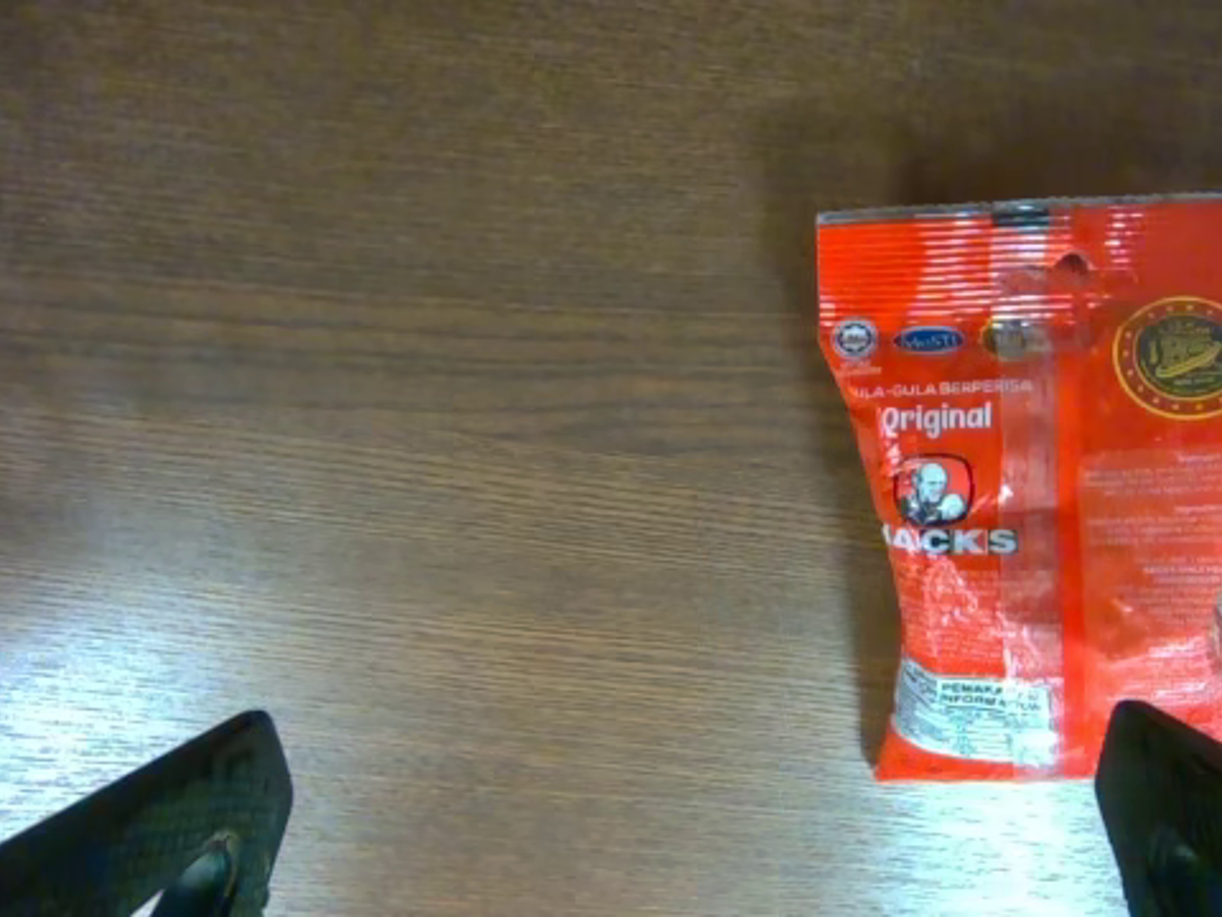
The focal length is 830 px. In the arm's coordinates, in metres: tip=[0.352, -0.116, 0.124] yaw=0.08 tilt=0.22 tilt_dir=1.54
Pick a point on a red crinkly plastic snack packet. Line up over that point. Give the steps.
Red crinkly plastic snack packet: at (1085, 345)
Going straight down, the gripper lands at: (685, 470)
Offset right in the image ≈ 0.085 m
Offset up in the image ≈ 0.039 m
Image right, in the arm's axes = (cos(yaw), sin(yaw)) = (cos(0.08), sin(0.08)) = (0.997, 0.080)
Image up, in the arm's axes = (-sin(yaw), cos(yaw)) = (-0.080, 0.997)
Move = offset right · image right + offset up · image up = 0.085 · (0.997, 0.080) + 0.039 · (-0.080, 0.997) = (0.082, 0.046) m
New position = tip + move = (0.352, -0.116) + (0.082, 0.046) = (0.434, -0.070) m
Length of the move = √(0.082² + 0.046²) = 0.094 m
Lined up before the move (within 0.02 m)? 0.094 ≥ 0.02, so no
